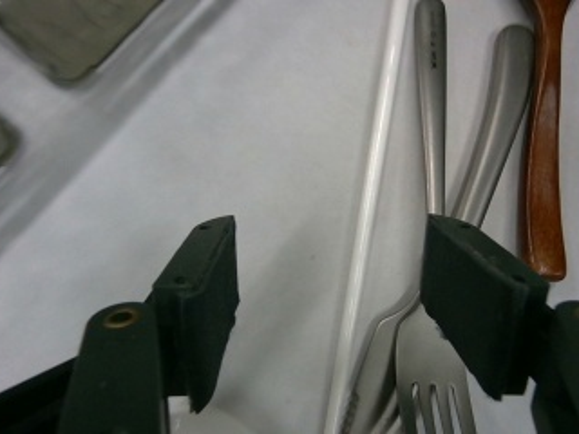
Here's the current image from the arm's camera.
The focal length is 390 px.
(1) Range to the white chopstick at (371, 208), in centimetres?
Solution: 14.9 centimetres
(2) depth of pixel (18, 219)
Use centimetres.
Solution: 14.4 centimetres
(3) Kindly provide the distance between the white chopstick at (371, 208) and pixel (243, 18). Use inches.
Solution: 3.8 inches
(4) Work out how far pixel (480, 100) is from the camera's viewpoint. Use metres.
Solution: 0.160 metres
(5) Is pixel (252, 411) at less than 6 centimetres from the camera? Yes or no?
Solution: no
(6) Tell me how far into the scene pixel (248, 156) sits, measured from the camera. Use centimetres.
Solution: 15.2 centimetres
